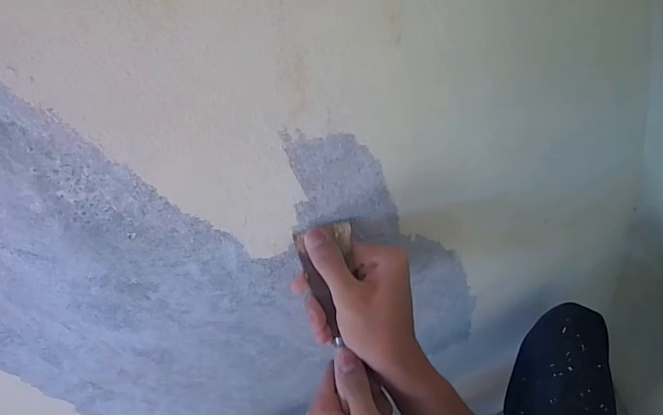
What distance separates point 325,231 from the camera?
0.362 meters

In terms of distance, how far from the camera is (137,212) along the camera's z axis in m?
0.308

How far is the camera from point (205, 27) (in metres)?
0.238

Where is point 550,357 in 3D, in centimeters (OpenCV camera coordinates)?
(30.1, 20.2, 50.9)

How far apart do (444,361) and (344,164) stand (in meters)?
0.455

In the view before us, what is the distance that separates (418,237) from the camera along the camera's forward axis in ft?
1.395

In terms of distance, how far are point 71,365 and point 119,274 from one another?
0.584ft

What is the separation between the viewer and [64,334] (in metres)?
0.376

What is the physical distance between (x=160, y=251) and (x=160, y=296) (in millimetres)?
59

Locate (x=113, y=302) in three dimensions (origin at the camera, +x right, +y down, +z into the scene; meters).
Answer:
(-0.193, 0.092, 0.361)

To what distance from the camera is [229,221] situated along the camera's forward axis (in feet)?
1.112

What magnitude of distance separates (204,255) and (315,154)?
12.6 centimetres

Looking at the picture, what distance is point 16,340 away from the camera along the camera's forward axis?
36.4 cm

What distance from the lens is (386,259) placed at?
356 millimetres

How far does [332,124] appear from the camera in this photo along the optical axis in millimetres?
310

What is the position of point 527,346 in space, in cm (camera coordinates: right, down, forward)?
(29.4, 20.4, 57.6)

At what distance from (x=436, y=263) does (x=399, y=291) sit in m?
0.128
